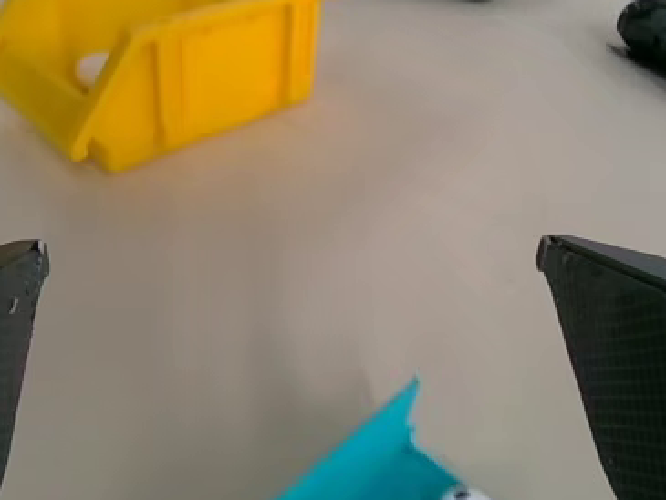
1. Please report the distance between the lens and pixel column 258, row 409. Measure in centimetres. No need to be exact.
It's about 26 centimetres away.
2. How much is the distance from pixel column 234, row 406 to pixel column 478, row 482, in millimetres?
It comes to 88 millimetres.
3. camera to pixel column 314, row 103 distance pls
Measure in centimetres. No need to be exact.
Its depth is about 47 centimetres.
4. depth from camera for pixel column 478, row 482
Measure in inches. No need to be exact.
Maybe 10 inches.
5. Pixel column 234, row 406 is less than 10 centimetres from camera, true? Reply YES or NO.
NO.
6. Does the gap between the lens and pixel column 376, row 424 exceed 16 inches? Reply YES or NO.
NO.
